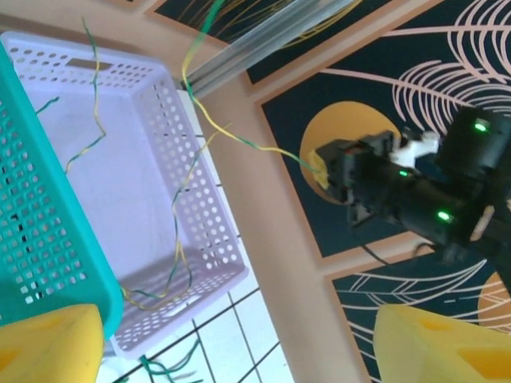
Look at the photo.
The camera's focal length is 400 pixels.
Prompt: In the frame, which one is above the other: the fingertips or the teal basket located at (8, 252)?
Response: the teal basket located at (8, 252)

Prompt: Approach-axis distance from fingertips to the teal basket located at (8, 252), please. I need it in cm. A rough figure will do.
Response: about 23 centimeters

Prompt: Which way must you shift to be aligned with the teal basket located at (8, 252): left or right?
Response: left

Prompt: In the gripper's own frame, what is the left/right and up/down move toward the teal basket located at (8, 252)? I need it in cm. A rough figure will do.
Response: 21 centimeters left; 15 centimeters down

